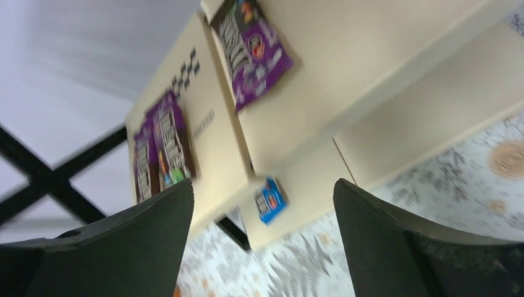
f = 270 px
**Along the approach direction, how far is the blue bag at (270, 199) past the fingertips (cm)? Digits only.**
14.0

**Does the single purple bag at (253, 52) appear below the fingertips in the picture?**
no

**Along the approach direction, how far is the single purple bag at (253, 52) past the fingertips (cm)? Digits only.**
11.5

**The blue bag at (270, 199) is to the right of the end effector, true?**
yes

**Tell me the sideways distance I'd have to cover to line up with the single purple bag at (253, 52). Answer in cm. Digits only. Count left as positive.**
0.8

